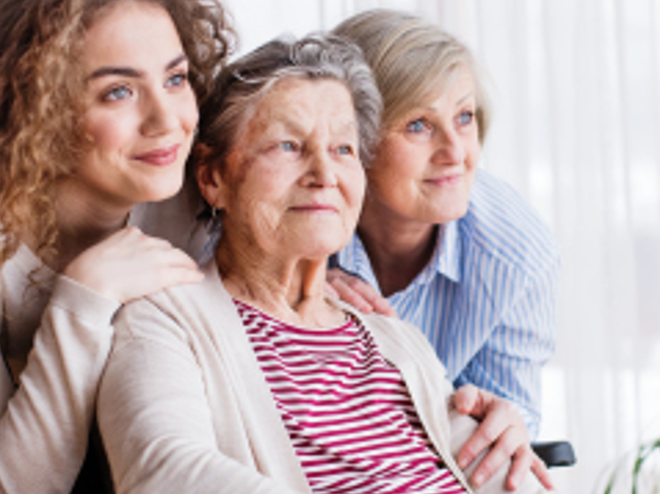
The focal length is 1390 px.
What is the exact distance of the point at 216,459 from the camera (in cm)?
142

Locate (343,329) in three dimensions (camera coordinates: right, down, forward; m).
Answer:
(0.02, 0.11, 1.77)

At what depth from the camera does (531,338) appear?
2.10 m

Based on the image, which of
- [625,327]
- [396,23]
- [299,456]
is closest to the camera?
[299,456]

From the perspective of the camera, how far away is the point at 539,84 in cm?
281

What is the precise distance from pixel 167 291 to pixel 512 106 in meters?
1.35

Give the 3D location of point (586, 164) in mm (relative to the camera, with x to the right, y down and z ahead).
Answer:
(516, -167, 2765)

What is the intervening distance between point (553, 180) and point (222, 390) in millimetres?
1385

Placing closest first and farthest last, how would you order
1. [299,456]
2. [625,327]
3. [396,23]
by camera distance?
[299,456]
[396,23]
[625,327]

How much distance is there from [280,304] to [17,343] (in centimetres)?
31

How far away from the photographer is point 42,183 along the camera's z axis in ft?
5.38

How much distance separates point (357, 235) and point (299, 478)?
0.57 metres

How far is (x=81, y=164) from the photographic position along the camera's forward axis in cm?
165

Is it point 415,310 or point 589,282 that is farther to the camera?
point 589,282

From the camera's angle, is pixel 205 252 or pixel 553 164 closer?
pixel 205 252

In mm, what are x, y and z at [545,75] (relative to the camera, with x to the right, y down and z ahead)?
(435, -346, 2792)

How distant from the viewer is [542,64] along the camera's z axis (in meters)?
2.81

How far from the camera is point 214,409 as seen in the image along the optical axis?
1562mm

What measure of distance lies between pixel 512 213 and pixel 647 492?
101 centimetres

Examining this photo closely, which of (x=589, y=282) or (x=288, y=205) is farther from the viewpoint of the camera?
(x=589, y=282)

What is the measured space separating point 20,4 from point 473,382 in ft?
2.90

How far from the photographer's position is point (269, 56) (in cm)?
172

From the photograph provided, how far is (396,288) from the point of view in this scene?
6.79 ft
